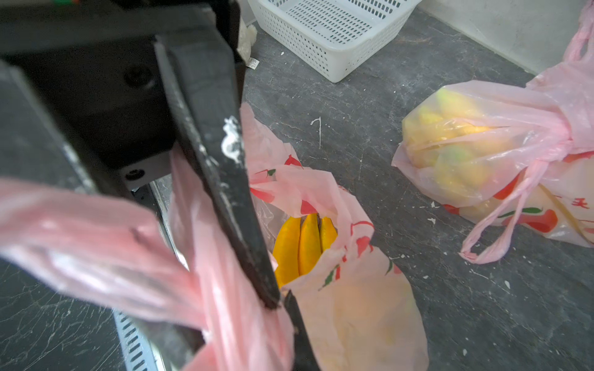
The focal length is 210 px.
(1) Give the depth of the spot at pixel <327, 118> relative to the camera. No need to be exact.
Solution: The depth is 0.41 metres.
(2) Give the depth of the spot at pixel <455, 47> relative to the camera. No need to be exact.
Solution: The depth is 0.44 metres.
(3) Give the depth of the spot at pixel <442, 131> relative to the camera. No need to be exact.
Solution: The depth is 0.27 metres.
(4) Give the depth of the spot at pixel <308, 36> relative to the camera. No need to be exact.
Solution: The depth is 0.35 metres.
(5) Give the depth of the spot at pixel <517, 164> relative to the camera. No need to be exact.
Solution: The depth is 0.21 metres.
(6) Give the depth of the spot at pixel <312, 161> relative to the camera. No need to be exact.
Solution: The depth is 0.38 metres.
